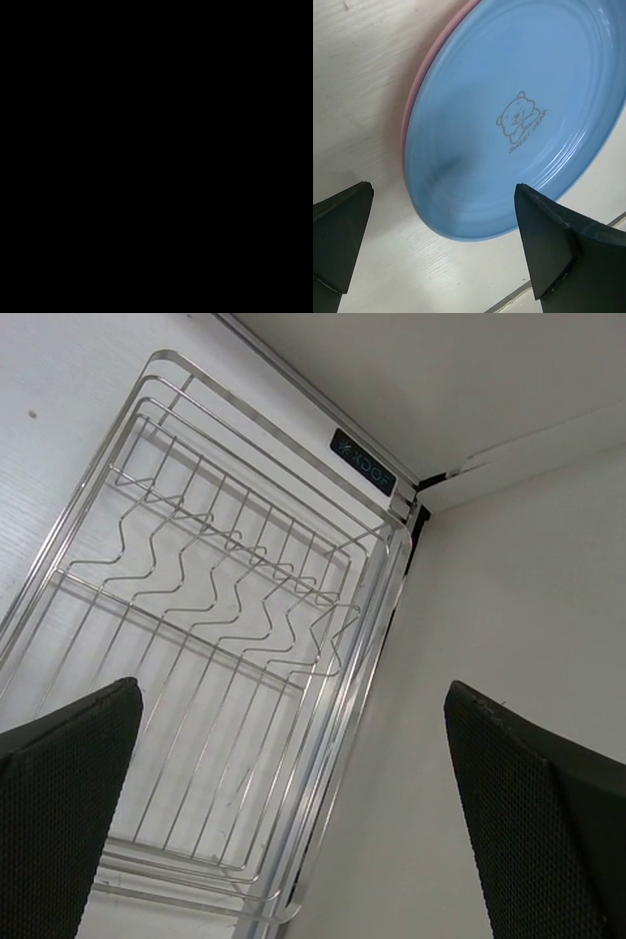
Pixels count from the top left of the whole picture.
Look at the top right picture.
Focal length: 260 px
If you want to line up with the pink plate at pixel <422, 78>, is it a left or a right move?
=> Left, I think.
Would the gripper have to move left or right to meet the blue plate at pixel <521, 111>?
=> For the blue plate at pixel <521, 111>, it's right.
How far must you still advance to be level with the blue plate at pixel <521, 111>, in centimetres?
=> I'd say 6.8 centimetres.
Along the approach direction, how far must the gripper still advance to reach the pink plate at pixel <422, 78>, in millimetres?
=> Close to 41 millimetres.
